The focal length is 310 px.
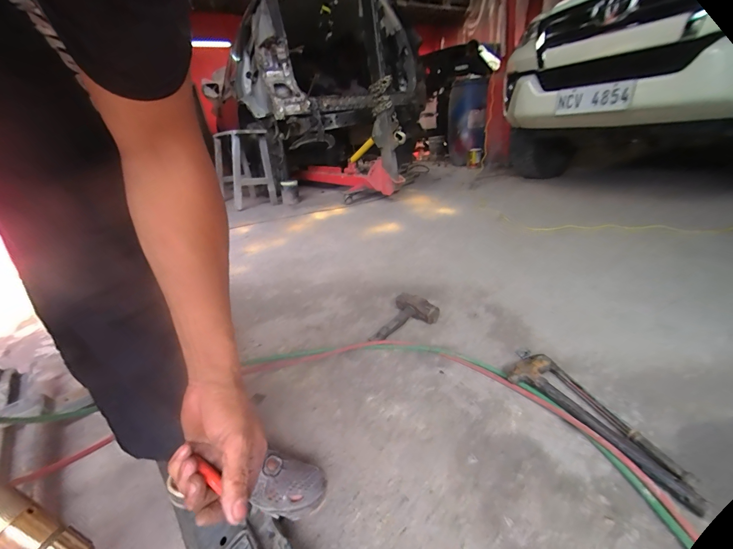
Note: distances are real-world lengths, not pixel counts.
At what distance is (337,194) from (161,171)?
2.494 metres

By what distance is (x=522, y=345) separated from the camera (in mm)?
889

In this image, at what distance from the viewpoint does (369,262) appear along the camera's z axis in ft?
4.978

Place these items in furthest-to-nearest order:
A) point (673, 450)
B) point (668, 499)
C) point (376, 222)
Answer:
point (376, 222), point (673, 450), point (668, 499)

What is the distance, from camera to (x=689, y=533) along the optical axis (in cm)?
47.4

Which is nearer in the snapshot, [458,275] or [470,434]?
[470,434]

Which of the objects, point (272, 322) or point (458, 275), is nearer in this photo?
point (272, 322)

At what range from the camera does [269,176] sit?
8.533 feet

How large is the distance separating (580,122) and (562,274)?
1154mm

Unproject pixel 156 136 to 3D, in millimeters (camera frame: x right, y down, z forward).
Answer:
(-187, -123, 276)

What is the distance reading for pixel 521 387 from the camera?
737mm

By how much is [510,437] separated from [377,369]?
13.96 inches

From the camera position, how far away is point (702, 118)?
6.033ft

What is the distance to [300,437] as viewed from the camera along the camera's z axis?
679 millimetres

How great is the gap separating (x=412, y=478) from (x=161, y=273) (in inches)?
21.72

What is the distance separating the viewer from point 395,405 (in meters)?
0.737

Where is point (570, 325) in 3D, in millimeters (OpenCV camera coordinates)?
(731, 182, 1114)

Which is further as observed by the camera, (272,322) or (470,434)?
(272,322)

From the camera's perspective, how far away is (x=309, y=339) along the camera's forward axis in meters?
0.990

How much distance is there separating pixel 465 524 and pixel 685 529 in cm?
33.1

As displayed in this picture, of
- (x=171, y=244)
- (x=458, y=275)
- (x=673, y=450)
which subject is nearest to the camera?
(x=171, y=244)

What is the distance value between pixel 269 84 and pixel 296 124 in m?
0.343

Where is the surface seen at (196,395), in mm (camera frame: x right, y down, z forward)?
(-171, 122, 313)
